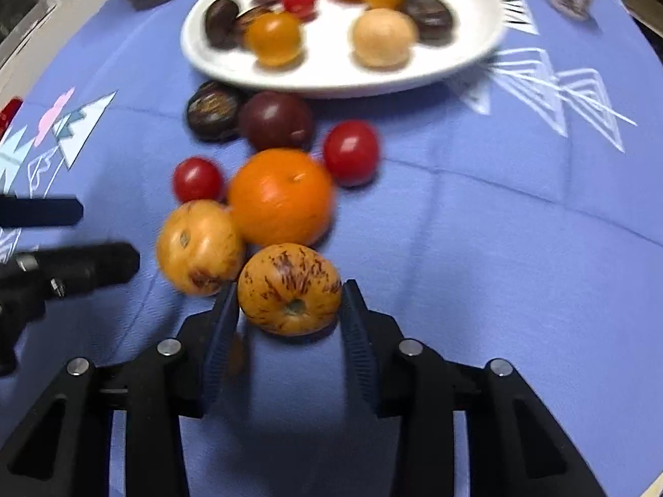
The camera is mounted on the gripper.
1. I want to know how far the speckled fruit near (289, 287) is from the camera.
106 millimetres.
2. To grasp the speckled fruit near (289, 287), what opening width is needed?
39 millimetres.
